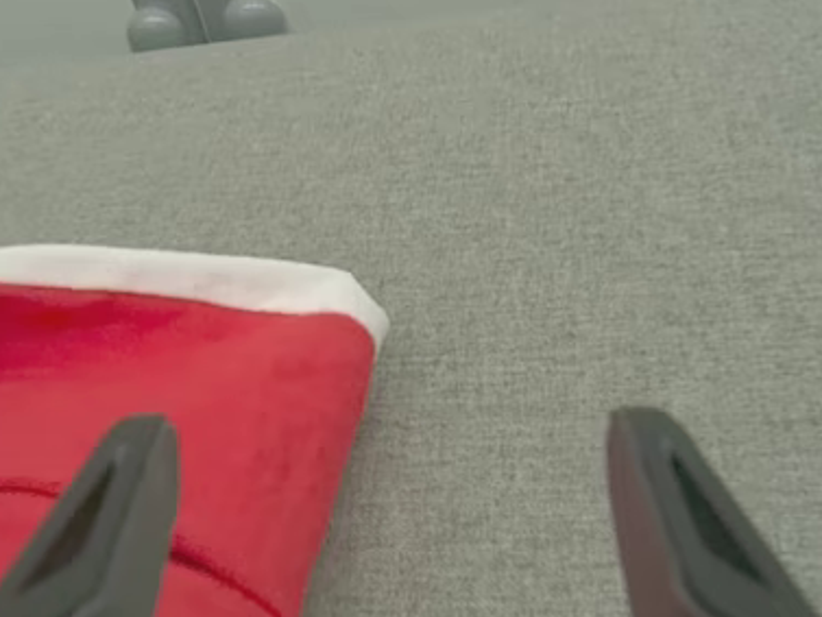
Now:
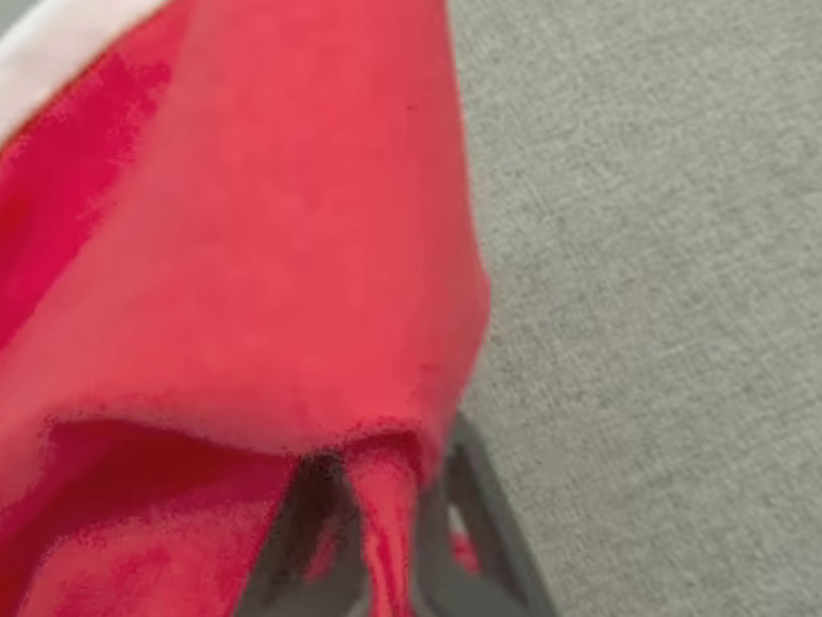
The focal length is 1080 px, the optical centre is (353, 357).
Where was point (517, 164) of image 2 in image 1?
out of view
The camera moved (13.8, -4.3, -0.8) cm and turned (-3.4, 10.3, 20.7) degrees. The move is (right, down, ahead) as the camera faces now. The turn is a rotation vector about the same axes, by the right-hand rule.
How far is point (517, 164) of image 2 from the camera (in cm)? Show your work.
Same point in image 1: out of view, so can't triangulate
Depth by eye ≈ 23.6 cm
